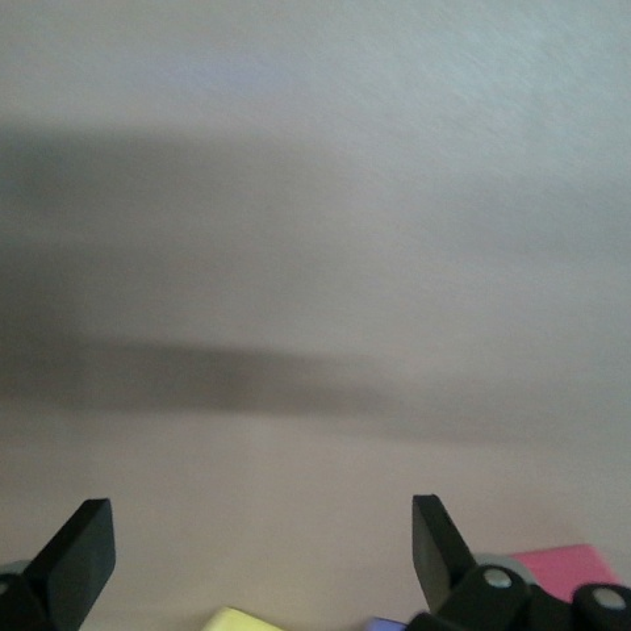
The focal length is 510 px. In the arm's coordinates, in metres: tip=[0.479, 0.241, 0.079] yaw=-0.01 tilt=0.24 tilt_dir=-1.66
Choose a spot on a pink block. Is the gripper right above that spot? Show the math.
Pink block: at (561, 571)
Spot straight below the gripper: (275, 384)
Offset right in the picture ~ 0.149 m
Offset up in the picture ~ -0.109 m
Picture right, in the arm's axes = (cos(yaw), sin(yaw)) = (cos(-0.01), sin(-0.01)) = (1.000, -0.010)
Picture up, in the arm's axes = (-sin(yaw), cos(yaw)) = (0.010, 1.000)
Move = offset right * picture right + offset up * picture up = 0.149 * (1.000, -0.010) + (-0.109) * (0.010, 1.000) = (0.148, -0.110) m
Goal = tip + move = (0.479, 0.241) + (0.148, -0.110) = (0.627, 0.131) m
Length of the move = sqrt(0.148**2 + (-0.110)**2) = 0.184 m
Lined up (within 0.02 m)? 0.184 >= 0.02, so no
